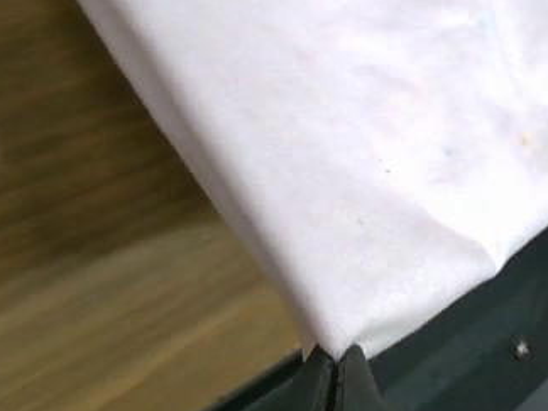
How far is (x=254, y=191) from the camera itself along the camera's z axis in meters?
0.149

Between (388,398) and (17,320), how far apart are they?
6.96 inches

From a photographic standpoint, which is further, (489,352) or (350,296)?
(489,352)

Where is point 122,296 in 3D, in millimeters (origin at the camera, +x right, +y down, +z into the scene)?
(-47, 29, 212)

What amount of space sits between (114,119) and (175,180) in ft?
0.088

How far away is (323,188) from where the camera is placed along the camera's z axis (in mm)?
161

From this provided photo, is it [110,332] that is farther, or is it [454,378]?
[454,378]

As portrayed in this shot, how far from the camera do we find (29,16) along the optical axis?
0.594 ft

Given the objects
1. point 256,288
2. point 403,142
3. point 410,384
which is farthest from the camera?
point 410,384

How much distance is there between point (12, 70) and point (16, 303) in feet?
0.206

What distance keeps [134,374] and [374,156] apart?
0.357 feet

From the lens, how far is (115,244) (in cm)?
20.8

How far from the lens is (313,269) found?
0.146m

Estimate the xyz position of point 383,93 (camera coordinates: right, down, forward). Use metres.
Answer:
(0.031, -0.032, 0.190)

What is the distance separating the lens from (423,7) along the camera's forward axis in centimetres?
21.0

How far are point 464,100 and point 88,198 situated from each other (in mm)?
118

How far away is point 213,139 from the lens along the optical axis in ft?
0.493

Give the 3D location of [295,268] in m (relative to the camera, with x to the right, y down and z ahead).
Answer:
(0.005, 0.014, 0.145)

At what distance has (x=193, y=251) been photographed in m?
0.225

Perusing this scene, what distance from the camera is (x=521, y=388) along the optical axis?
38.2 centimetres

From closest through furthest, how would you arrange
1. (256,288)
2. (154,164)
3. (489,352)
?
(154,164) < (256,288) < (489,352)

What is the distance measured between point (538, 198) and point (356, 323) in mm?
99

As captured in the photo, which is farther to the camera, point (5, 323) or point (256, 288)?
point (256, 288)
